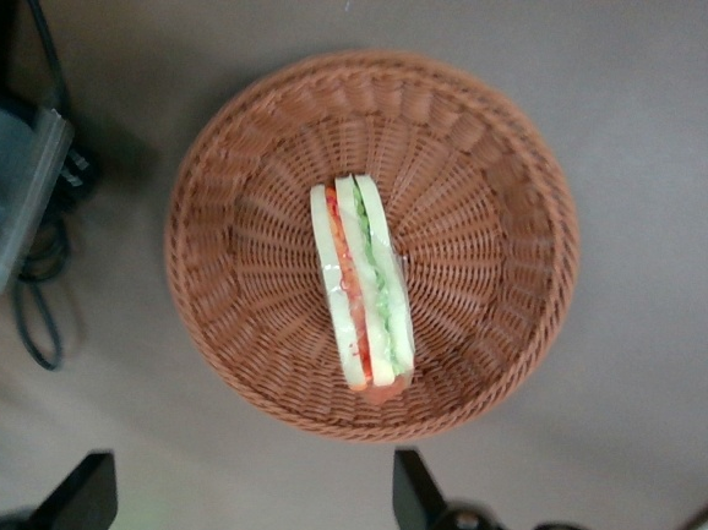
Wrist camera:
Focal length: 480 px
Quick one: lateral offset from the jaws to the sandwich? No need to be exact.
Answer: right by 0.04 m
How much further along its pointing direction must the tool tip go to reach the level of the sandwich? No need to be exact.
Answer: 0.16 m
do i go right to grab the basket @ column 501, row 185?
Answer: yes
